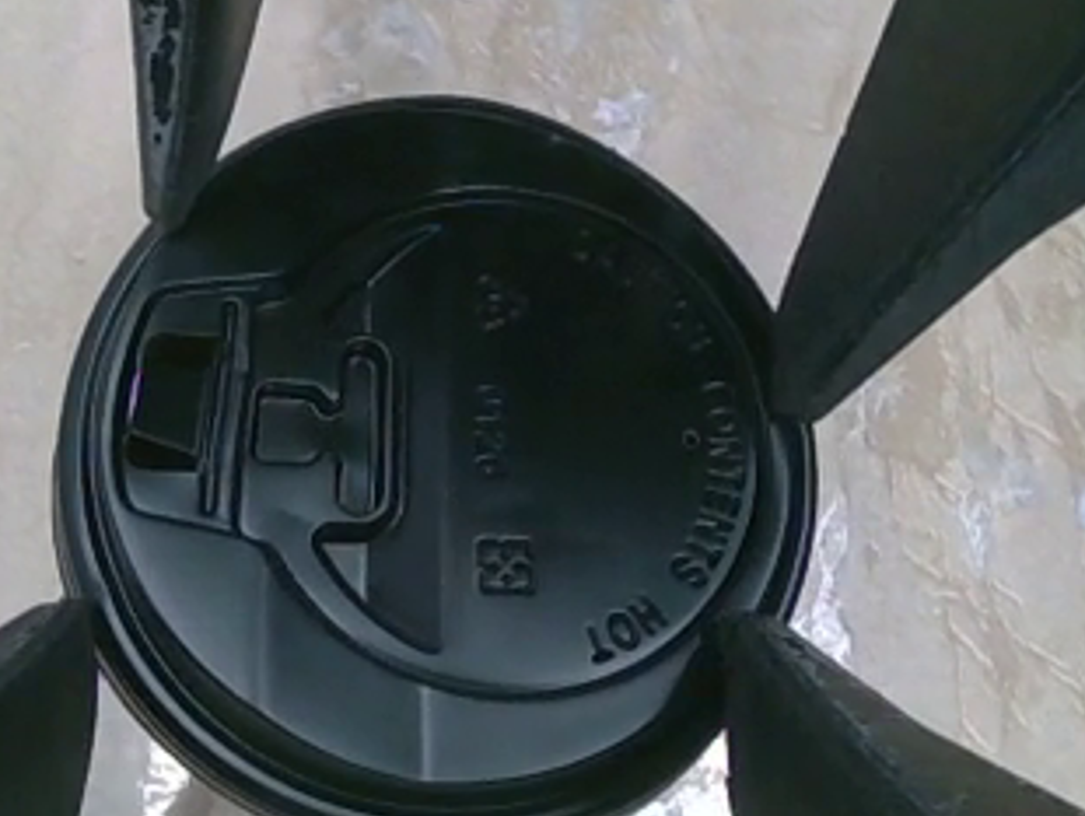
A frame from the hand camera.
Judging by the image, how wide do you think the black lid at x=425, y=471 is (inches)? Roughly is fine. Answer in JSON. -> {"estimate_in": 3}
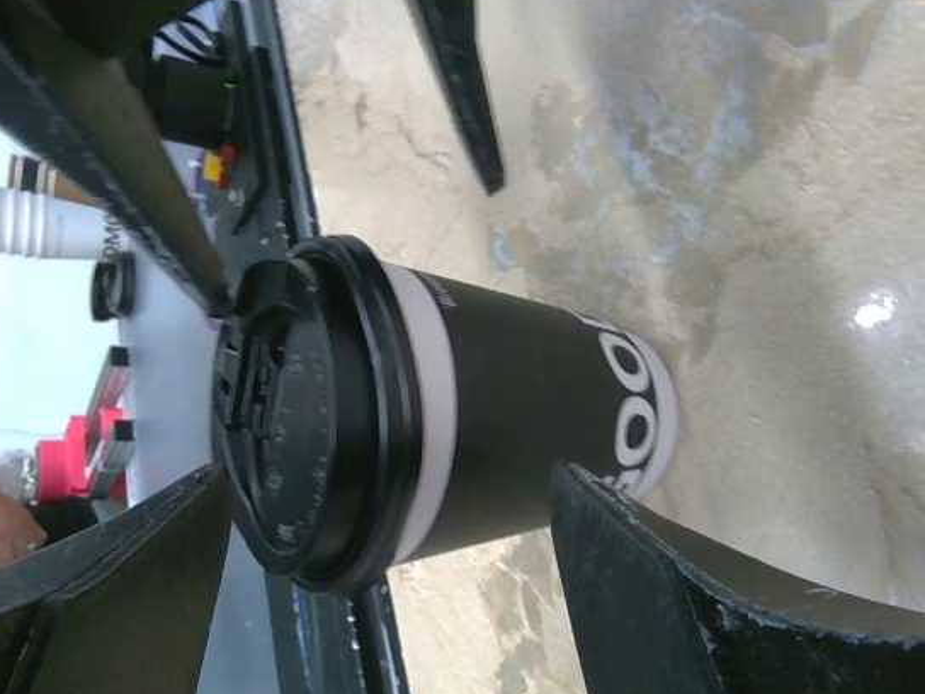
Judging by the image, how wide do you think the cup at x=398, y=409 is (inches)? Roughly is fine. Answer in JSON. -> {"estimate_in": 3}
